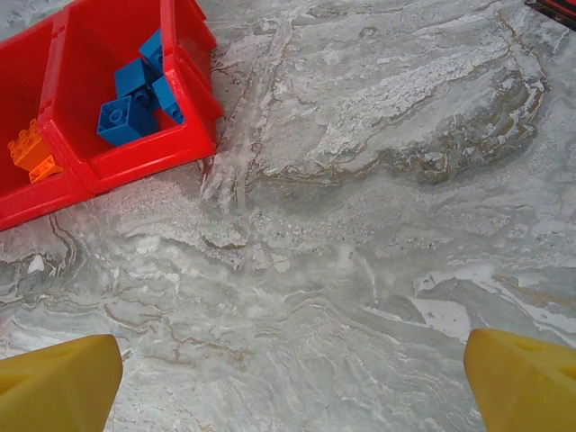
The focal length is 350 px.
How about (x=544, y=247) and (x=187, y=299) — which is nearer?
(x=544, y=247)

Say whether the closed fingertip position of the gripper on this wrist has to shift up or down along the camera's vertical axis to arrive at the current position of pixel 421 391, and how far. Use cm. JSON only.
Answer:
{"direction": "down", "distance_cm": 6.3}

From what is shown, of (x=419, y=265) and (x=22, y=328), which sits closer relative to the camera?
(x=419, y=265)

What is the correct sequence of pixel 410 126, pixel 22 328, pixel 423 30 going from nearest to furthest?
pixel 410 126 < pixel 423 30 < pixel 22 328

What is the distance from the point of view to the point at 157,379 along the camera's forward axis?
254 mm

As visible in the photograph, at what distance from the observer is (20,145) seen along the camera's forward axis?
350 mm

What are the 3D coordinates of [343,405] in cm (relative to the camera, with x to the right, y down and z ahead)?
(3.2, 11.2, 20.7)

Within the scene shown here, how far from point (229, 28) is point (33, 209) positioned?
257mm

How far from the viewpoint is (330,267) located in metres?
0.239

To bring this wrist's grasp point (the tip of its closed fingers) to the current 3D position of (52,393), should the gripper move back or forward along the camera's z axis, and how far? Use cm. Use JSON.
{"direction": "back", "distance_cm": 2.4}

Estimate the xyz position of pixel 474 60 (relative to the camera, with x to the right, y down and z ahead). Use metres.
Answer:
(0.135, -0.113, 0.253)

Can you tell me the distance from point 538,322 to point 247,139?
9.45 inches

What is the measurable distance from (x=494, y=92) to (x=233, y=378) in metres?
0.265

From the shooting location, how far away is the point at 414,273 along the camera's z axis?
0.718ft

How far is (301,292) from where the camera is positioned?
240 millimetres

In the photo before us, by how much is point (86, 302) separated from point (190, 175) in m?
0.141

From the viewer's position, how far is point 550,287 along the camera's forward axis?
192 mm

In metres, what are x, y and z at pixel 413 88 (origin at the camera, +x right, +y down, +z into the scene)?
(0.094, -0.096, 0.263)

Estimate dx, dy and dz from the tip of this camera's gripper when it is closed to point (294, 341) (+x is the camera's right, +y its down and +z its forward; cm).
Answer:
(0.3, 4.7, 13.7)

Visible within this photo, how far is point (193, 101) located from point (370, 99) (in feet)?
0.444

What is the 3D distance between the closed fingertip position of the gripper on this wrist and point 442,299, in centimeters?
14.7

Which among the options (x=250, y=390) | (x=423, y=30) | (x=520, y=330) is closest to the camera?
(x=520, y=330)

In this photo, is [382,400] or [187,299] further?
[187,299]

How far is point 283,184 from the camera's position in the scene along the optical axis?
0.274 m

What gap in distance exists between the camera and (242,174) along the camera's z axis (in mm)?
291

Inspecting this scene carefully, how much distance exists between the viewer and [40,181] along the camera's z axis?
30.3 centimetres

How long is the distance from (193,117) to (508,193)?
21.9 centimetres
